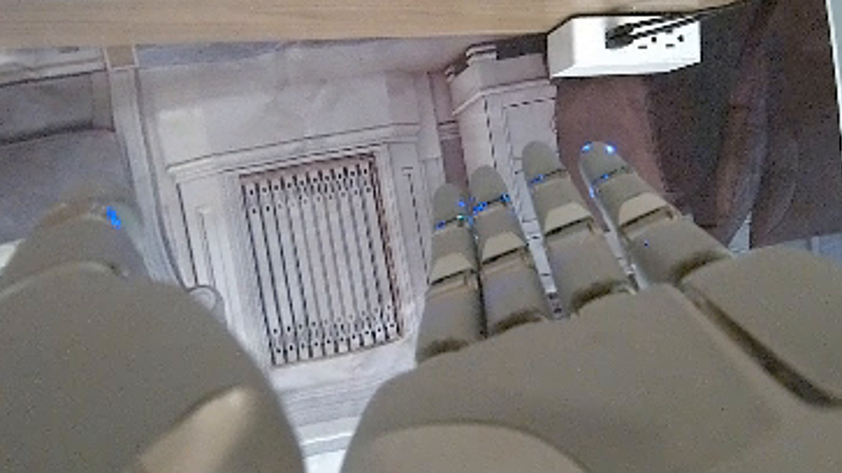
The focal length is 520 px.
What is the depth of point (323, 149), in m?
0.541
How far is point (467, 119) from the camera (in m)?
0.570
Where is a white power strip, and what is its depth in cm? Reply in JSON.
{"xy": [659, 54], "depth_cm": 53.8}
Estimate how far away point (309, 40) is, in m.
0.534
